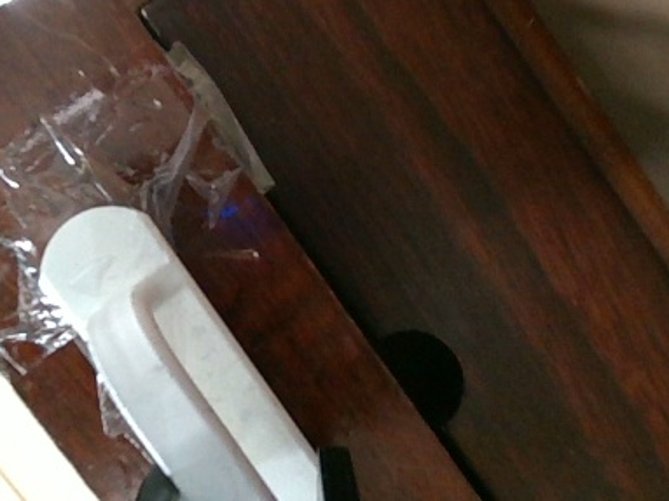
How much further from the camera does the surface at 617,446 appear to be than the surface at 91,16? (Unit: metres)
0.101 m
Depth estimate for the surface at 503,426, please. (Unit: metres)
0.264 m
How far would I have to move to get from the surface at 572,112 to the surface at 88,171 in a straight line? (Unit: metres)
0.175 m
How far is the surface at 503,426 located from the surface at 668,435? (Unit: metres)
0.066 m
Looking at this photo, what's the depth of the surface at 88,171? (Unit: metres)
0.168 m
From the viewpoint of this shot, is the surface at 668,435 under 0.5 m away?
yes
